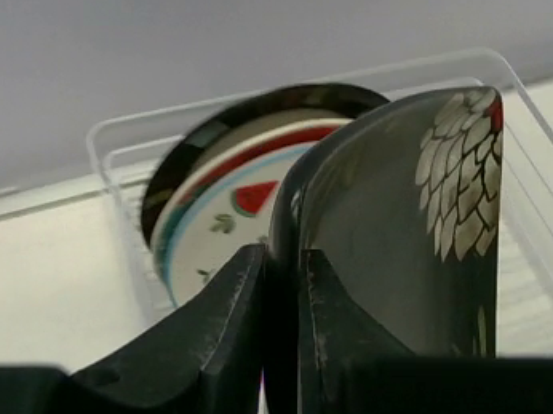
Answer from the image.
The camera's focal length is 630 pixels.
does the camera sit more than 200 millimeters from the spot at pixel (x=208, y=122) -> Yep.
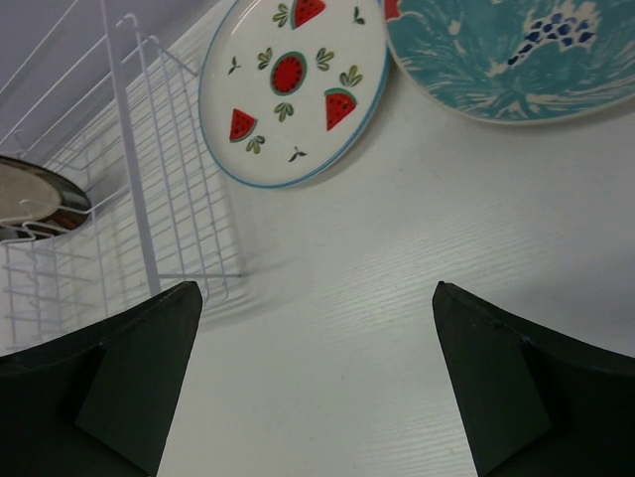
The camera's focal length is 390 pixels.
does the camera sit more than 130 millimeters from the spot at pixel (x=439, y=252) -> Yep.
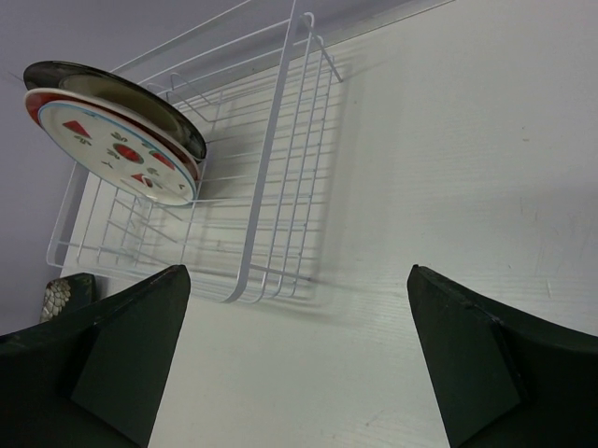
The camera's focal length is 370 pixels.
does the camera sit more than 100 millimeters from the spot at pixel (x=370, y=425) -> Yep.
